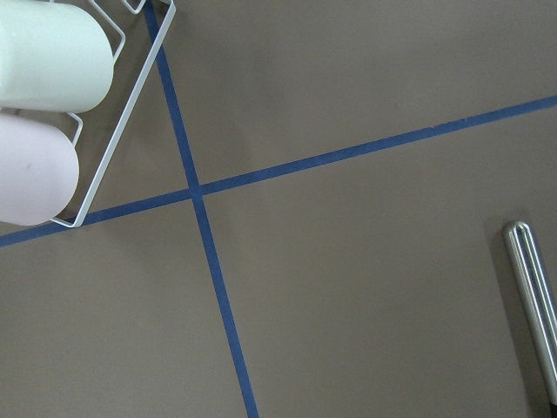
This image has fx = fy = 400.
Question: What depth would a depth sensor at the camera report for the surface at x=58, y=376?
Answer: Its depth is about 14.6 inches.

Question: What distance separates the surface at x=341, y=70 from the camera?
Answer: The surface at x=341, y=70 sits about 15.1 inches away.

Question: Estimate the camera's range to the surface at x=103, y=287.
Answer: Looks like 14.7 inches.

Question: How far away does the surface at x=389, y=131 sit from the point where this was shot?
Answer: Roughly 15.2 inches.

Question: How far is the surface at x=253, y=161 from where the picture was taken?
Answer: 15.0 inches.

